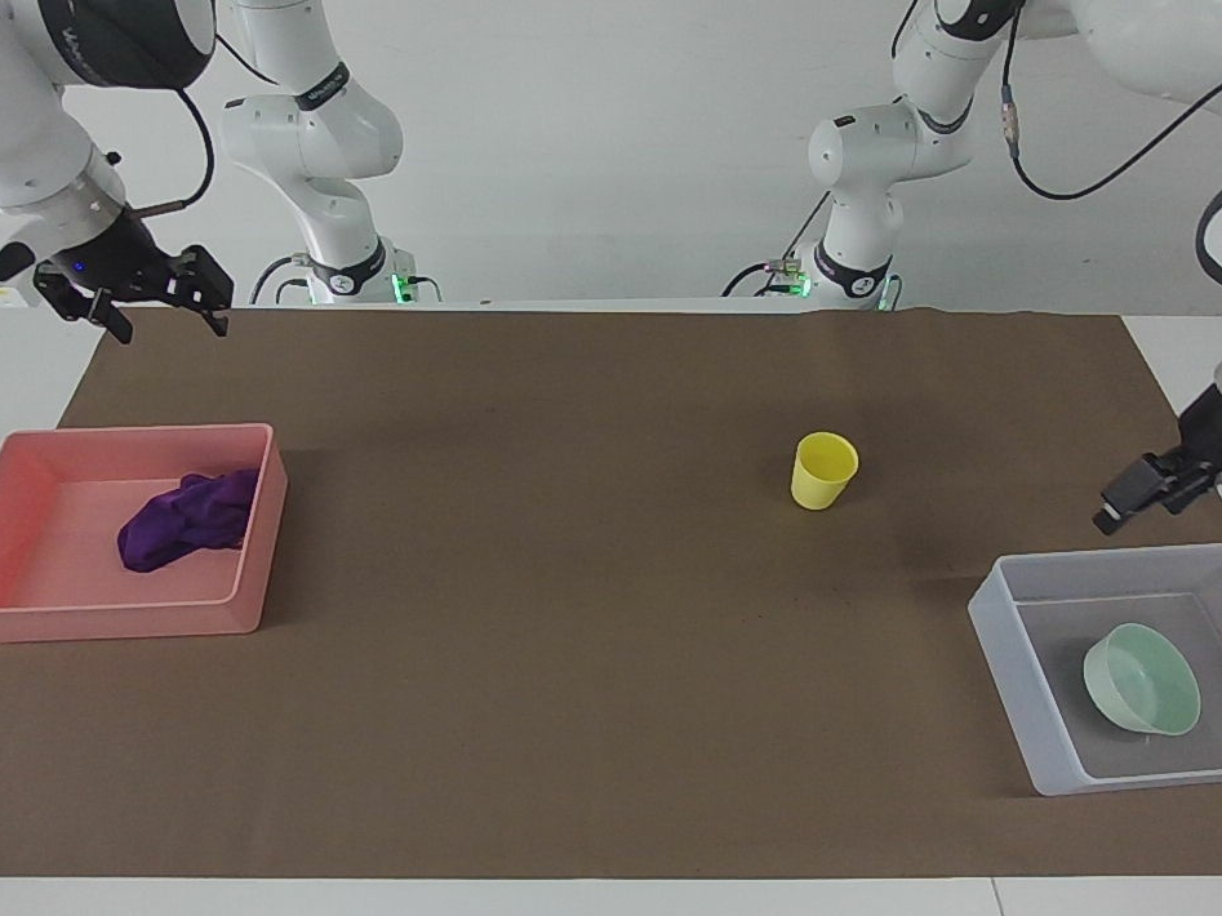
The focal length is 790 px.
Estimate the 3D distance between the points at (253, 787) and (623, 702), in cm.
39.8
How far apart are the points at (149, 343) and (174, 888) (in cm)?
76.7
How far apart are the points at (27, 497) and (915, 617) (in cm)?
109.4
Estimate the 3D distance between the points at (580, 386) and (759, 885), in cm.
67.4
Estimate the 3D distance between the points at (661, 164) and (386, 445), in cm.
100.2
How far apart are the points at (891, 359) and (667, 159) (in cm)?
78.8
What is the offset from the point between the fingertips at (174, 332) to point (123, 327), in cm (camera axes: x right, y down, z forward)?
-4.0, -0.2, -1.5
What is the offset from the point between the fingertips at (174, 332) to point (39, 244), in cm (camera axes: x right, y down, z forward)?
0.4, -3.1, -19.0
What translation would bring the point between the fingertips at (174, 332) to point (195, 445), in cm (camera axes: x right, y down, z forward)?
-9.7, 10.3, 23.2
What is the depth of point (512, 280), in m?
1.977
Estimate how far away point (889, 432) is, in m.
1.108
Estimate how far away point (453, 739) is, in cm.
85.8
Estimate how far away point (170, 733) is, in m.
0.857
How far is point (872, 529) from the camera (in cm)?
101.8
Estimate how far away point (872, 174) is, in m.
1.134
